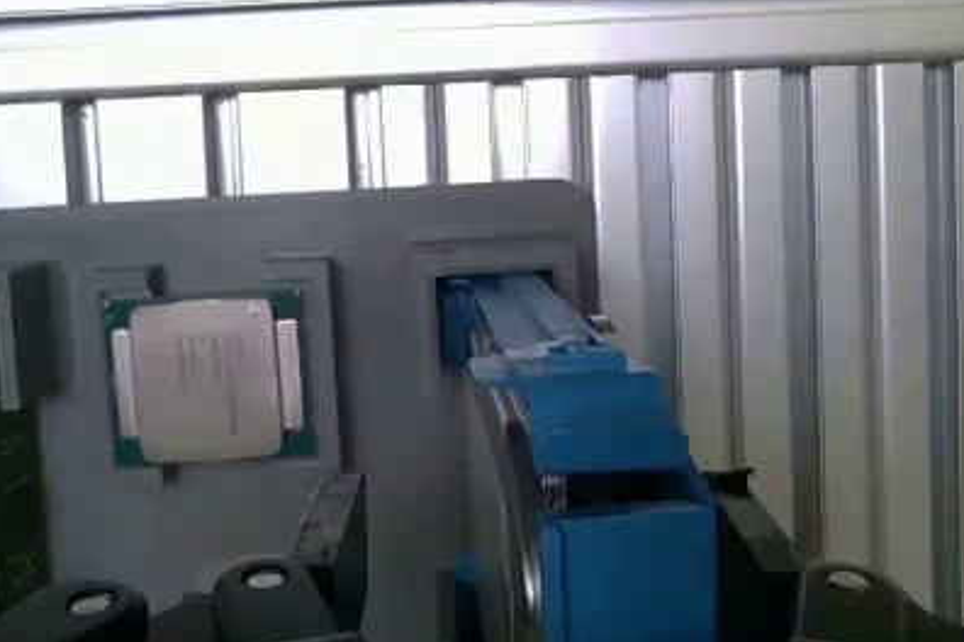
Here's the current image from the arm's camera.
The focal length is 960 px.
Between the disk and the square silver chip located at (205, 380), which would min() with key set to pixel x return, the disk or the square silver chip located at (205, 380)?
the square silver chip
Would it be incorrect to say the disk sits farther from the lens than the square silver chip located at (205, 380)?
yes
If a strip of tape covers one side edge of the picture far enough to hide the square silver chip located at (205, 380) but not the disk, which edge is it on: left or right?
left
